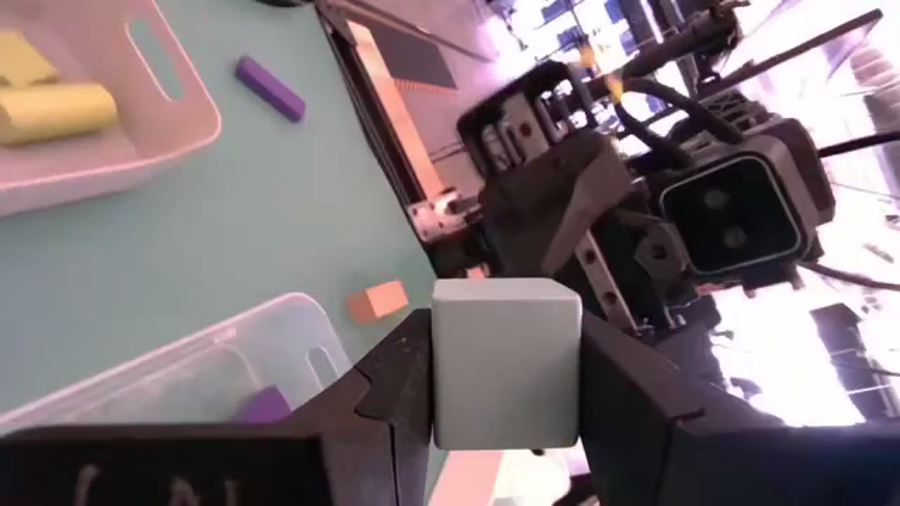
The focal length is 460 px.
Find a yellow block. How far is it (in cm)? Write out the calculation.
Pixel: (48, 111)
Edges: (55, 85), (59, 137)
Size in pixels = √((59 - 55)² + (137 - 85)²) = 52 px
Physical size ≈ 3.0 cm
Depth = focal length × physical size / size in pixels = 460 × 3.0 / 52 = 26.5 cm
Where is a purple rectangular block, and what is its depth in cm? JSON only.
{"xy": [255, 76], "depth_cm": 43.9}
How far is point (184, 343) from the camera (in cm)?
23.0
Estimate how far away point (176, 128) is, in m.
0.302
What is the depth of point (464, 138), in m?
0.217
